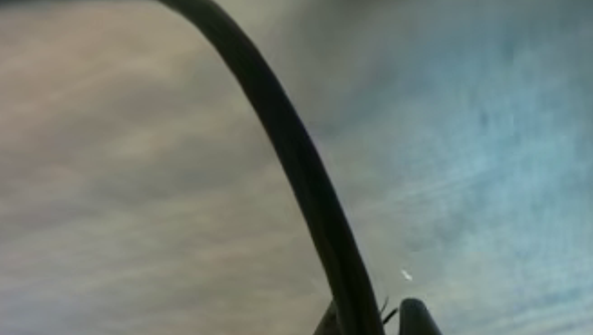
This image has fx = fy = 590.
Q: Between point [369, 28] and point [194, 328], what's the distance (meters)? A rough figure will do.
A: 0.14 meters.
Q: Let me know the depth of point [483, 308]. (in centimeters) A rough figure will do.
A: 18 centimeters.
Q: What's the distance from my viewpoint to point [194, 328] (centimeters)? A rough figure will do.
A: 22 centimeters.
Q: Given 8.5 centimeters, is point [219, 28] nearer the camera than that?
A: Nope.
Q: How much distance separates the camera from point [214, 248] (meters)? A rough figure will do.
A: 0.19 meters.
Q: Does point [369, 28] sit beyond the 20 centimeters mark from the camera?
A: Nope.
